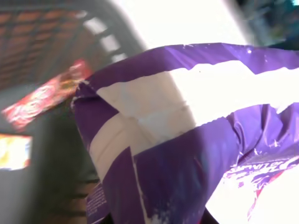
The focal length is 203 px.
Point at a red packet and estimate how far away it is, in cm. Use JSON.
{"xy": [46, 99], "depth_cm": 36.5}
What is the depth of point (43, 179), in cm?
37.3
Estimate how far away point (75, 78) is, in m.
0.364
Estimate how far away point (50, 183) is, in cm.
37.7
